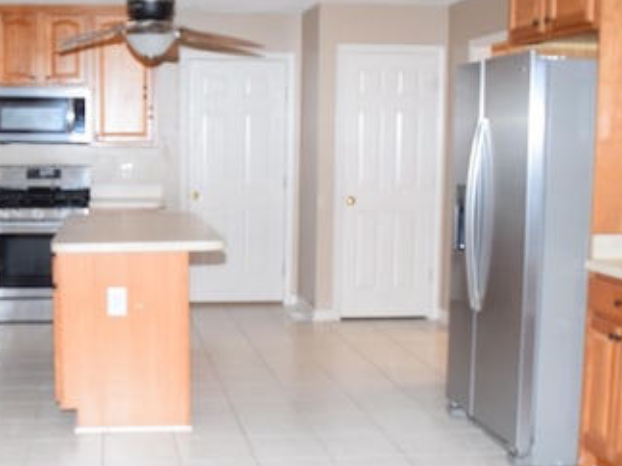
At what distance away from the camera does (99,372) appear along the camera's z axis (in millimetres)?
4306

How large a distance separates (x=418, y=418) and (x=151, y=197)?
3456 mm

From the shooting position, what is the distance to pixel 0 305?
263 inches

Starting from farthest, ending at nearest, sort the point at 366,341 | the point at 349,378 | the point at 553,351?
the point at 366,341 > the point at 349,378 > the point at 553,351

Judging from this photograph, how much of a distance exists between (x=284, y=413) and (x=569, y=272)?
1.57m

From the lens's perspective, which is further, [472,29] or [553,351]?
[472,29]

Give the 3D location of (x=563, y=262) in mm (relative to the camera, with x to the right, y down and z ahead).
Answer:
(1047, 127, 4044)

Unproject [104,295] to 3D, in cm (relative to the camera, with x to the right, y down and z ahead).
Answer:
(-97, 30, 427)

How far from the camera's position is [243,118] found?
7.54 metres

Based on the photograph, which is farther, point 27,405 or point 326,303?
point 326,303

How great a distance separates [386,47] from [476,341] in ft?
10.8

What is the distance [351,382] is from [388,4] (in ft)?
10.2

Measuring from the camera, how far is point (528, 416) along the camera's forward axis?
409 cm

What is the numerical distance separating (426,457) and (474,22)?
363 cm

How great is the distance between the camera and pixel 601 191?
160 inches

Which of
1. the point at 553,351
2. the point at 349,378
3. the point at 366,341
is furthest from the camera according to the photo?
the point at 366,341

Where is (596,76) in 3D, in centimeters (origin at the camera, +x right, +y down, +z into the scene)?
(116, -64, 399)

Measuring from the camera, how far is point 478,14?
666 centimetres

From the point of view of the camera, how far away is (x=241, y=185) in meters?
7.59

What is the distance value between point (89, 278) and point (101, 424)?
0.71 metres

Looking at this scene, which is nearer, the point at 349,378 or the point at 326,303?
the point at 349,378

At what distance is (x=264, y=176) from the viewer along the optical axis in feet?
25.0

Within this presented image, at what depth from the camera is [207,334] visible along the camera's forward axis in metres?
6.57
